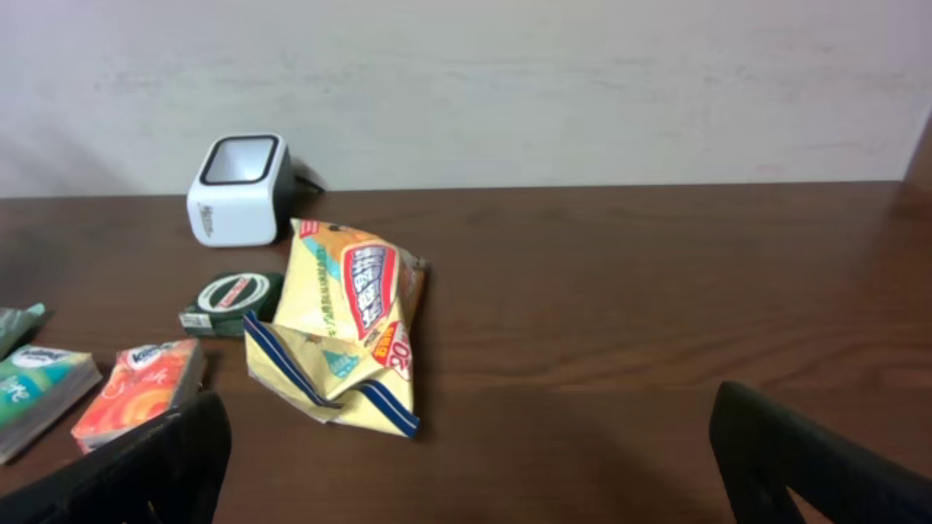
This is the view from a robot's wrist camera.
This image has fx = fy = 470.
Operator: If every pixel's x were replaced by width minus x, which side would the white barcode scanner land on, right or left?
Robot: right
Operator: If the image were rotated 180 degrees, which side would the white barcode scanner be on, right or left?
Robot: right
